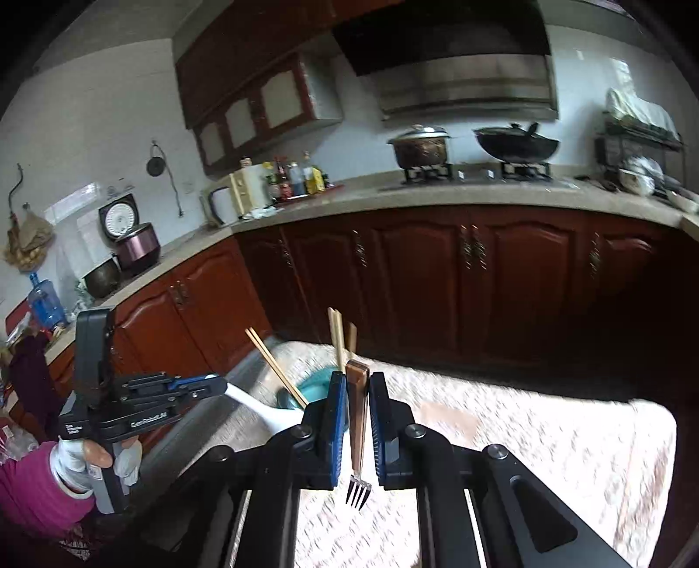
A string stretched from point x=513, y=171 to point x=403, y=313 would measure 74.6 cm.
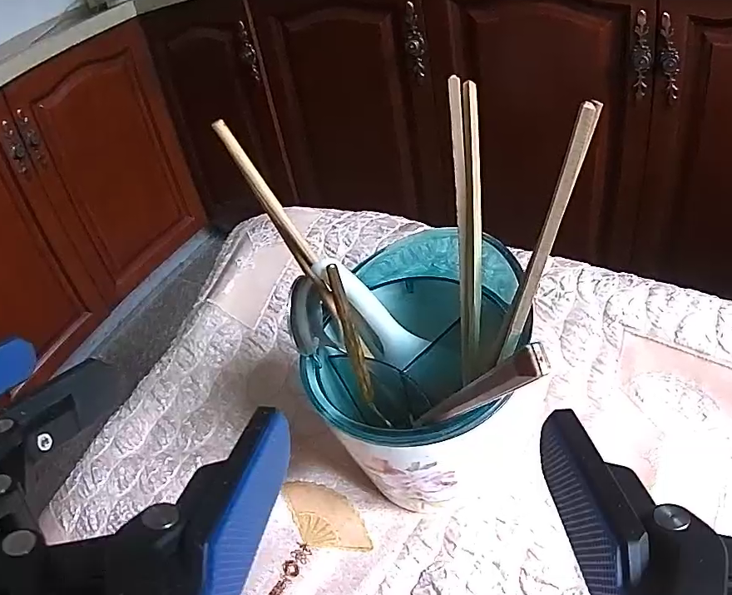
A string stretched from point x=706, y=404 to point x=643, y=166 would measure 62.1 cm.
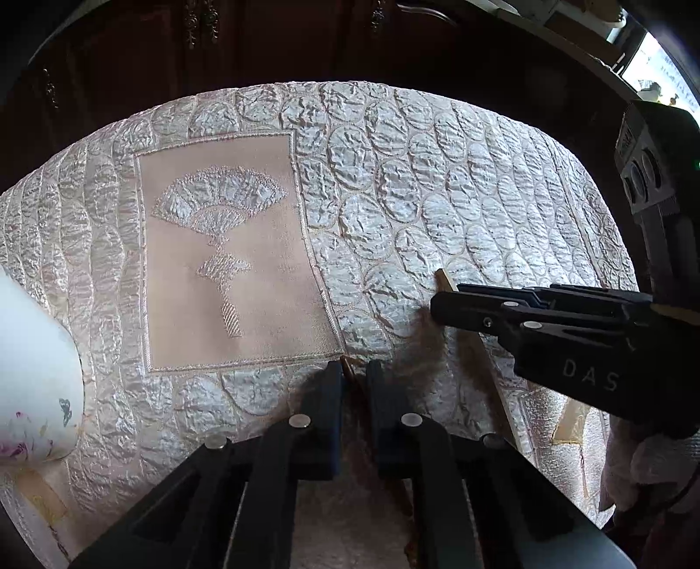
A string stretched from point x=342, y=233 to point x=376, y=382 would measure 8.7 cm.
